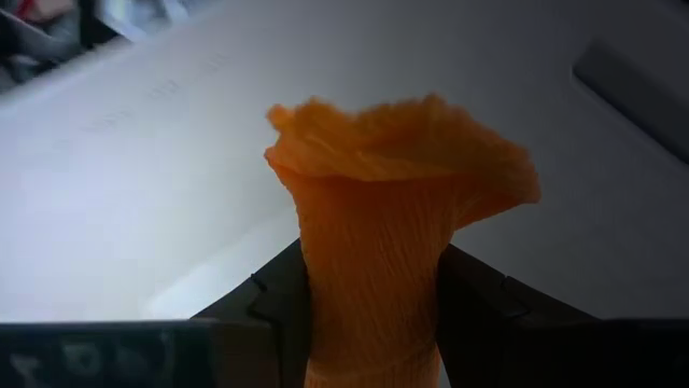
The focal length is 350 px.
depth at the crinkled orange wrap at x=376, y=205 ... 3in
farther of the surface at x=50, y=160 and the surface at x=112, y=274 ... the surface at x=112, y=274
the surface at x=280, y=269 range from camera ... 3in
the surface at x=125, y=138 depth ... 7in
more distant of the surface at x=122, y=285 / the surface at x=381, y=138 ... the surface at x=122, y=285
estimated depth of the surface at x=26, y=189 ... 7in
